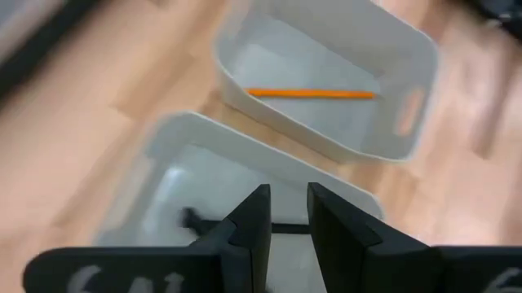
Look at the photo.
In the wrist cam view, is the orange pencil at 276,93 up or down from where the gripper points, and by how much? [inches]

0.6 inches up

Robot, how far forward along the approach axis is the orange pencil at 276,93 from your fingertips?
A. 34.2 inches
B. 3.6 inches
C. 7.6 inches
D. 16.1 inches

C.

